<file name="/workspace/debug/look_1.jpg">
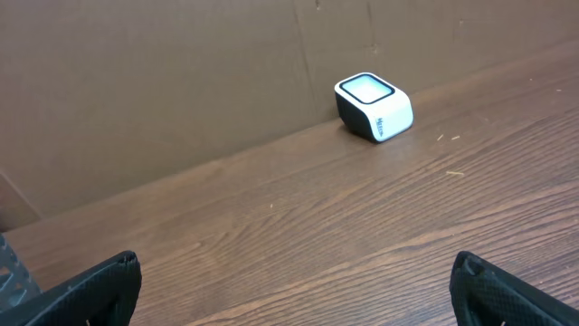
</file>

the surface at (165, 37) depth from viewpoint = 532 millimeters
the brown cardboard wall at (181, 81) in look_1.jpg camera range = 569 millimeters
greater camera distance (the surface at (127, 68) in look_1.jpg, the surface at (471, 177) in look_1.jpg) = The surface at (127, 68) in look_1.jpg
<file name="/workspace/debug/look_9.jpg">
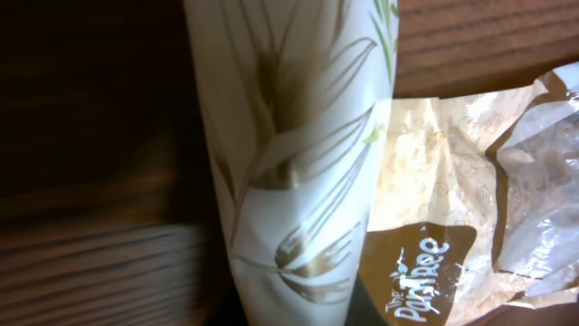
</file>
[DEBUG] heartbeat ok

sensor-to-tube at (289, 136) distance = 58 millimeters
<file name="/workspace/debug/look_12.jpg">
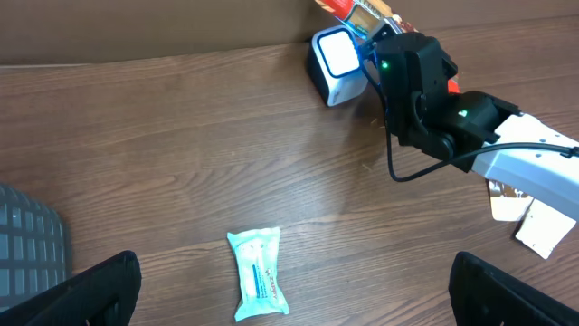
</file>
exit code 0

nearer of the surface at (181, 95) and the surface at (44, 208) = The surface at (44, 208)
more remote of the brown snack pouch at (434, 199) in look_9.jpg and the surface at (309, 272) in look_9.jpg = The brown snack pouch at (434, 199) in look_9.jpg
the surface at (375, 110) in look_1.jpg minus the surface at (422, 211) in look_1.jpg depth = 142 millimeters
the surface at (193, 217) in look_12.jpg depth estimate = 494 millimeters
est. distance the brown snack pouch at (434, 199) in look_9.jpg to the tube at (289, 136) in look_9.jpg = 101 millimeters
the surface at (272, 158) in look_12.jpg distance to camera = 545 millimeters
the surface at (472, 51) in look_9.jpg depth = 113 millimeters
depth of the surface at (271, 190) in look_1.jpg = 469 millimeters
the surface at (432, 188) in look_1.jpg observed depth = 369 millimeters
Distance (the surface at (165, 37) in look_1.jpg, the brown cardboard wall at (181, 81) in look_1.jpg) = 82 millimeters
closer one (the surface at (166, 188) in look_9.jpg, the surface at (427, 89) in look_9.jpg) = The surface at (166, 188) in look_9.jpg
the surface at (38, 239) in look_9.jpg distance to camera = 81 millimeters
